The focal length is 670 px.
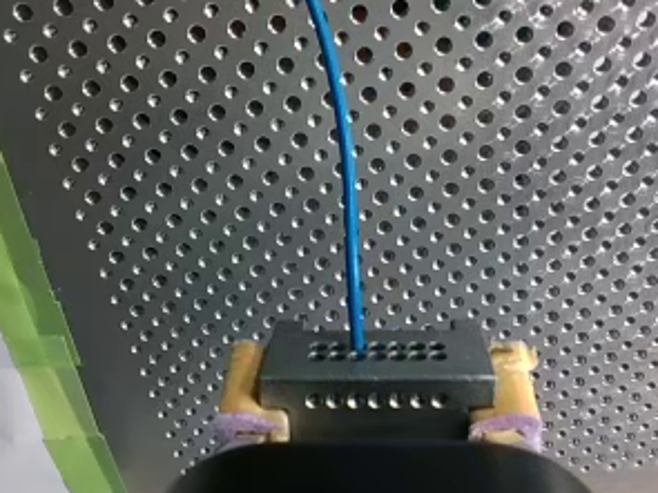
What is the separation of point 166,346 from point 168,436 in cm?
8.4

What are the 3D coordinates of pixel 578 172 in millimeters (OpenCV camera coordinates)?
(140, -41, 371)

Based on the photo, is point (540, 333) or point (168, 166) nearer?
point (168, 166)

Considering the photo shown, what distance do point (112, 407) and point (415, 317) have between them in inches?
8.68

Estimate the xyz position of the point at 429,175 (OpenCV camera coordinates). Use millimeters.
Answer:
(56, -40, 374)

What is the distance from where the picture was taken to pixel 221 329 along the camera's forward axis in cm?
43.5

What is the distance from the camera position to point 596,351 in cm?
43.7

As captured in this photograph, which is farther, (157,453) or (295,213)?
(157,453)

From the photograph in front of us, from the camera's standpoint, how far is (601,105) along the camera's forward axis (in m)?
0.35

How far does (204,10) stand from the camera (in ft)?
1.09

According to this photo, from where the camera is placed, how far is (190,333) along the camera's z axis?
43.7cm

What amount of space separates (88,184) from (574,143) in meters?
0.27

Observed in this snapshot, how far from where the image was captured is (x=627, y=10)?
0.33 meters

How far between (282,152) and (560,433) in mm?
291

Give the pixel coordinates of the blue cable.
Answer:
(344, 175)

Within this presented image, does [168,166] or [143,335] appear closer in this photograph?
[168,166]

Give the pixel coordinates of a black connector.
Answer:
(375, 375)

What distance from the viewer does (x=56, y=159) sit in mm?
377

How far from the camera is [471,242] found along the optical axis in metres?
0.40
